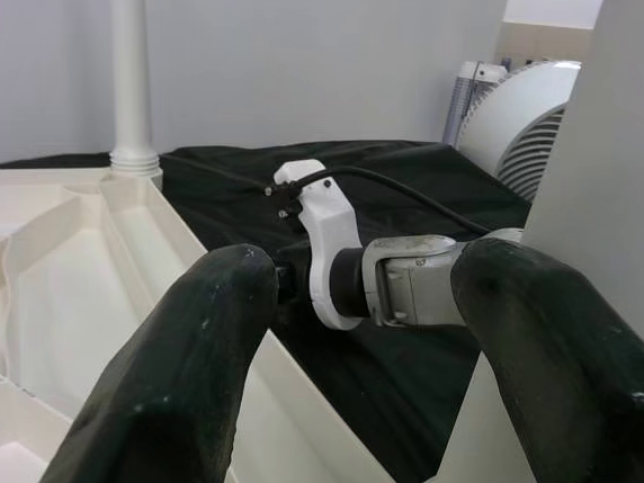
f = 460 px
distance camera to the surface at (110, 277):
14 in
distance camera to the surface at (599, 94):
3 in
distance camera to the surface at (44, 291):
13 in
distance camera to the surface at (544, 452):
3 in
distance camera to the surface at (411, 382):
12 in
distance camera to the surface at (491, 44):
38 in
